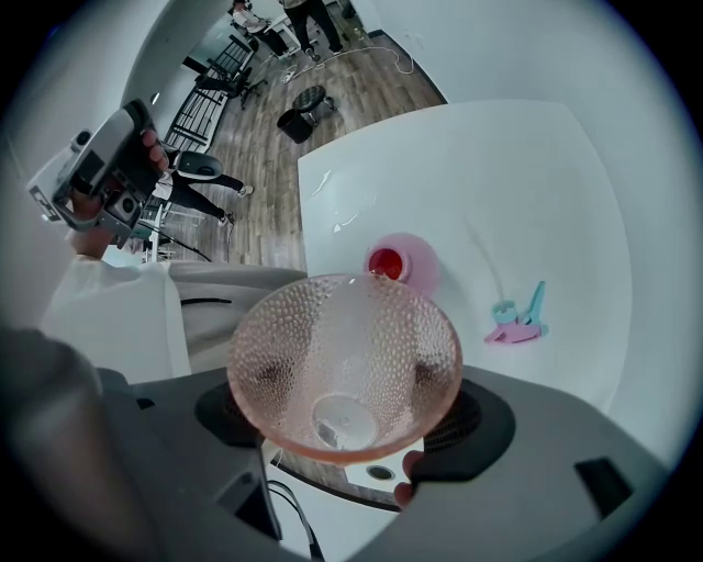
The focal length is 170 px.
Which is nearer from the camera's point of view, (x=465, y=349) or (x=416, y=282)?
(x=416, y=282)

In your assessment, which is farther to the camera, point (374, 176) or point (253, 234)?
point (253, 234)

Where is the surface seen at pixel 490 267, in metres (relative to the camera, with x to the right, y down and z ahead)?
(0.193, -0.015, 0.187)

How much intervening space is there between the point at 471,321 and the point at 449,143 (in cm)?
27.6

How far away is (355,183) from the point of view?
0.877 ft

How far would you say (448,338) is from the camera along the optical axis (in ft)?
0.219

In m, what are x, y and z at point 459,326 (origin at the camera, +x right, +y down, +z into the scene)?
(0.157, 0.068, 0.206)

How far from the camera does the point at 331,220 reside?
287mm

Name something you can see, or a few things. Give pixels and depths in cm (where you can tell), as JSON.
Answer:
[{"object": "clear pink dimpled cup", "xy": [343, 369]}, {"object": "white table", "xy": [528, 177]}, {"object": "pink container", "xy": [401, 260], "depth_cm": 9.7}]

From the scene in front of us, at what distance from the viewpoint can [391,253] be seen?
0.324 feet

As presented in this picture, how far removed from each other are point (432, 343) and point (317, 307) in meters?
0.061

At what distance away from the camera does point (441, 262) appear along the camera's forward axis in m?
0.215

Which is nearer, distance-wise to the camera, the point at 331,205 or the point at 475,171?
the point at 475,171

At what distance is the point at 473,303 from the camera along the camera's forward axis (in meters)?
0.198

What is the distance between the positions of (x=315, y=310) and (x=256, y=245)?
5.729 ft

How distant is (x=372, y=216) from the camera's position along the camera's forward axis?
0.257 meters

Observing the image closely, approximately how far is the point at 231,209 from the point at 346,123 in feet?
5.481

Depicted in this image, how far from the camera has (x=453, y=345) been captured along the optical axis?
6.5 centimetres
